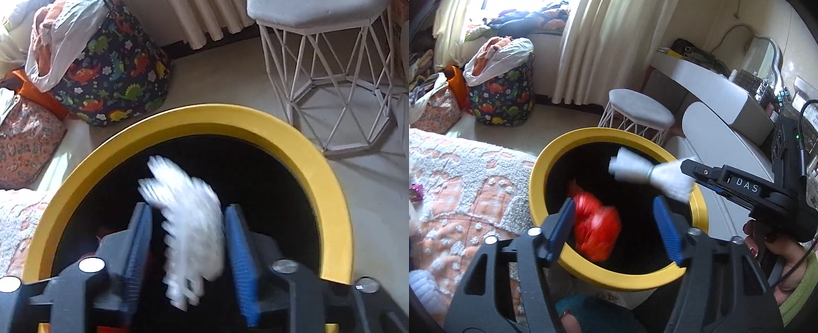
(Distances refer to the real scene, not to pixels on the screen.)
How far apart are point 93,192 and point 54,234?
0.061m

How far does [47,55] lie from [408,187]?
1.303 metres

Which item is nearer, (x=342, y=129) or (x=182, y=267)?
(x=182, y=267)

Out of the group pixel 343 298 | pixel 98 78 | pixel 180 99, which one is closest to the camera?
pixel 343 298

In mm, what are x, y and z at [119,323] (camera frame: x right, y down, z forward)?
(-23, 45, 67)

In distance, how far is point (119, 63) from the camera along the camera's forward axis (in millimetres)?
1011

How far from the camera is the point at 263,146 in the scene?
218 mm

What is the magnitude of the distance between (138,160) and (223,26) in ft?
3.424

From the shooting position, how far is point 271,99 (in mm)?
975

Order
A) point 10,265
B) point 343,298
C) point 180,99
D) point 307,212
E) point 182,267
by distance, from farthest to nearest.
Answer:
1. point 180,99
2. point 10,265
3. point 307,212
4. point 182,267
5. point 343,298

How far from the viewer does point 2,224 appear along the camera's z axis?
0.315 metres

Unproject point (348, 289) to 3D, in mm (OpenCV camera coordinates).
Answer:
(47, 41, 76)

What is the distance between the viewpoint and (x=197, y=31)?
1.086 m

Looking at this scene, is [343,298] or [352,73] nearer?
[343,298]

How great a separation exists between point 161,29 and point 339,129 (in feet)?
3.077

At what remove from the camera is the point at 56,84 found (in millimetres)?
979

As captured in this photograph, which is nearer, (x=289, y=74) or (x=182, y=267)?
(x=182, y=267)

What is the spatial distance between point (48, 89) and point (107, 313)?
1130 mm

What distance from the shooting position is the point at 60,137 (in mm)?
1430

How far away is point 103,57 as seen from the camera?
95.9 centimetres

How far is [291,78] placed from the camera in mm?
869

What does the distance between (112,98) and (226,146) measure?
97.2 centimetres

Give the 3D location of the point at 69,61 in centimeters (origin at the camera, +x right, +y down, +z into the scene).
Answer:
(-50.8, -38.8, 91.4)
